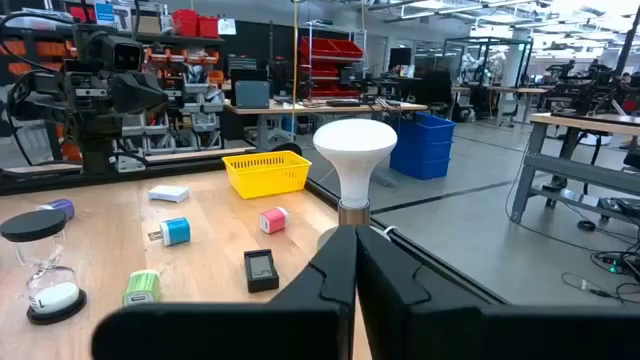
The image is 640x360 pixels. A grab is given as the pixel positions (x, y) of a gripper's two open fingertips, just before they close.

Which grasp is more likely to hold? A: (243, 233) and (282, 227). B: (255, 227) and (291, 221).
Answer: B

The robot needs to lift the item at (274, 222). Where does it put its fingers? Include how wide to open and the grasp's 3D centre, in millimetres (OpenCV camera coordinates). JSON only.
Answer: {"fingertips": [[249, 231], [300, 222]], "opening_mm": 80, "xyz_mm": [-69, 69, 491]}

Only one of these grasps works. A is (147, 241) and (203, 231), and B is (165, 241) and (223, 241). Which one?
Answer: A

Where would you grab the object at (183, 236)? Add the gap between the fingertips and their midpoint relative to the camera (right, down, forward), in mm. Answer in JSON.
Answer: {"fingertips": [[146, 238], [204, 237]], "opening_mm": 77, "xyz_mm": [-202, 79, 447]}

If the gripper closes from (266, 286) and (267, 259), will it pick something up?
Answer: No

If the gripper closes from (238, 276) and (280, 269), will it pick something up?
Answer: Yes

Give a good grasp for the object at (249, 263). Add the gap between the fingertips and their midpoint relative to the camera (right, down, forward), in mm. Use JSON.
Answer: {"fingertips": [[236, 276], [283, 269]], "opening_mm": 56, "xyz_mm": [-74, 110, 389]}

